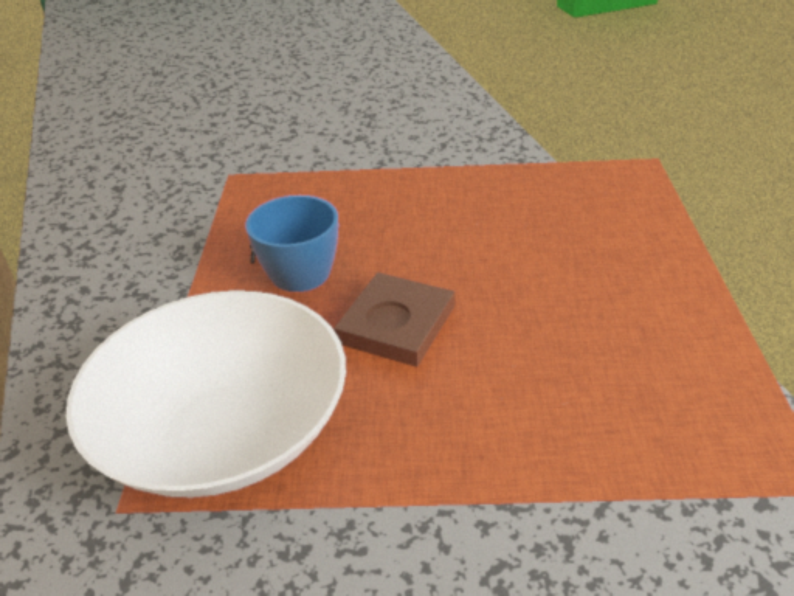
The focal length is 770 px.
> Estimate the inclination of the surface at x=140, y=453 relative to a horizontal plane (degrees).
about 38°
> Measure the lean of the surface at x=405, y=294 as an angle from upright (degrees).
about 89°
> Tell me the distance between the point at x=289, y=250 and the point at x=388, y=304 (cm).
about 8.5 cm
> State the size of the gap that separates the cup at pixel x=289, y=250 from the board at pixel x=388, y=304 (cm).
about 3.7 cm
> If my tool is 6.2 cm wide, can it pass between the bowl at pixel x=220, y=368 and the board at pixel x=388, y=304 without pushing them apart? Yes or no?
no
